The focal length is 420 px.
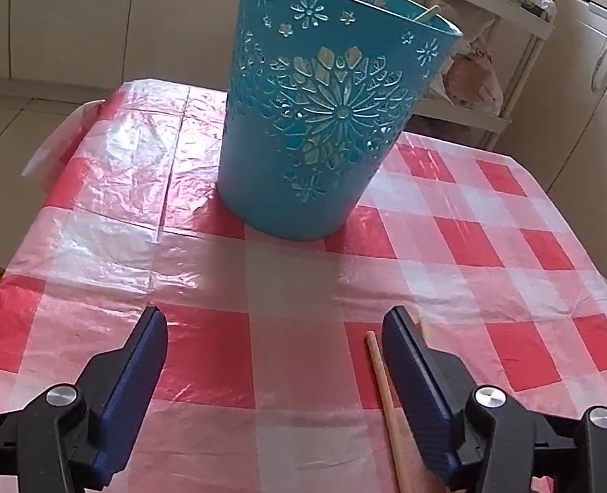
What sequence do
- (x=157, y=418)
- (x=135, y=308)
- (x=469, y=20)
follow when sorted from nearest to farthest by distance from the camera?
(x=157, y=418), (x=135, y=308), (x=469, y=20)

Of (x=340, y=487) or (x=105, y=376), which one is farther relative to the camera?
(x=340, y=487)

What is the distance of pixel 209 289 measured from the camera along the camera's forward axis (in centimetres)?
22.3

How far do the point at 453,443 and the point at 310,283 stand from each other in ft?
0.594

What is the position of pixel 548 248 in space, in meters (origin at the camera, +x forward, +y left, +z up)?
(0.369, -0.248, -0.007)

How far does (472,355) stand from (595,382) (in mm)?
127

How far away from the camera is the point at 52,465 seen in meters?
0.055

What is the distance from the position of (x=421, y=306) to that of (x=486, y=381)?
0.067 metres

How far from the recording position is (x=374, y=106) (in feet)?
0.667

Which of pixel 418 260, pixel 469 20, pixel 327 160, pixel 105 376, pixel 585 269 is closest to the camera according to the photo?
pixel 105 376

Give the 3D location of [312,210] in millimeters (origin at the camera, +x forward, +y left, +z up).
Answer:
(257, -6, 22)

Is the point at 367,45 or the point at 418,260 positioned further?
the point at 418,260

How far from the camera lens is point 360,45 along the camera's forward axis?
17.5 cm

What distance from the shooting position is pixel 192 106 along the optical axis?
355mm

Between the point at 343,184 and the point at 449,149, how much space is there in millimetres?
262

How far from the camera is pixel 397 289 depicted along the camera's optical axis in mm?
270

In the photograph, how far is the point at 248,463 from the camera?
0.161 m

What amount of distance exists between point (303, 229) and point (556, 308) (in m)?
0.230

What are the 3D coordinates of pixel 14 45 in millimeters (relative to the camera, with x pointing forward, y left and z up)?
(847, 800, 546)

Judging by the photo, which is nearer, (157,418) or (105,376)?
(105,376)

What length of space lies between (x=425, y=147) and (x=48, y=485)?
451mm

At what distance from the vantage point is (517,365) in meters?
0.250

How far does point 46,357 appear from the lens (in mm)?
159
